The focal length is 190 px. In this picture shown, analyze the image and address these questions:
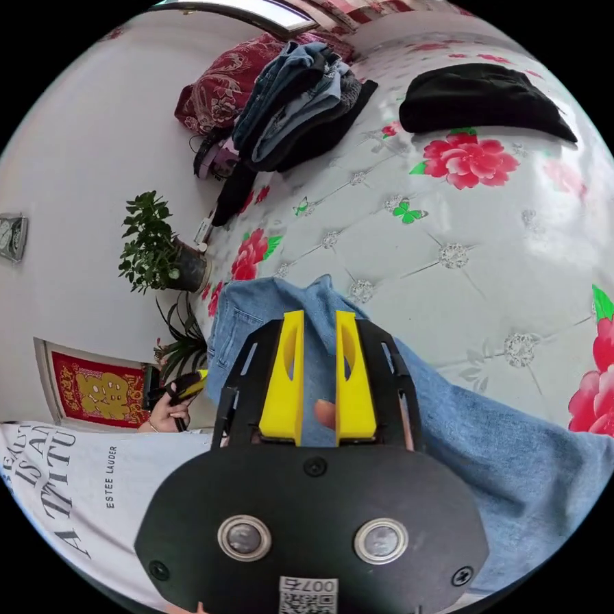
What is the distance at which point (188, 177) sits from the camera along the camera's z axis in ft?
2.916

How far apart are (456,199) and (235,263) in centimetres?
59.2

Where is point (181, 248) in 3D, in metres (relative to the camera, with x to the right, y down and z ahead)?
(-0.519, -0.249, 0.688)

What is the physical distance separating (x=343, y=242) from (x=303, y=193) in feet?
0.740

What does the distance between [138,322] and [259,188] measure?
41.79 inches

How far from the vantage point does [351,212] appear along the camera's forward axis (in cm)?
29.5

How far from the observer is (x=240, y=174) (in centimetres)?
70.9

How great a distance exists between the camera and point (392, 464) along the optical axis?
40 mm

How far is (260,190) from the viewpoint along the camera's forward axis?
2.087 feet

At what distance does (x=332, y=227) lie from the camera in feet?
1.043

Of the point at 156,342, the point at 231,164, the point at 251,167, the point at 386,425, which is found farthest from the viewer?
the point at 156,342

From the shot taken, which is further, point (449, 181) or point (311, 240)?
point (311, 240)

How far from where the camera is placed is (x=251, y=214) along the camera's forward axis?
618mm

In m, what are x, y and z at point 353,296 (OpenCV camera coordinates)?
(0.062, -0.015, 0.252)

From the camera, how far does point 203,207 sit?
1034 mm

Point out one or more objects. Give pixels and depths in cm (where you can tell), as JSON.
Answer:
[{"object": "denim", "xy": [527, 456]}, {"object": "potted plant", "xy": [153, 249], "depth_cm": 59.0}, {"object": "black garment", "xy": [479, 101]}]

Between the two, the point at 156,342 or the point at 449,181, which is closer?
the point at 449,181

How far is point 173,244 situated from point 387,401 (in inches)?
35.21
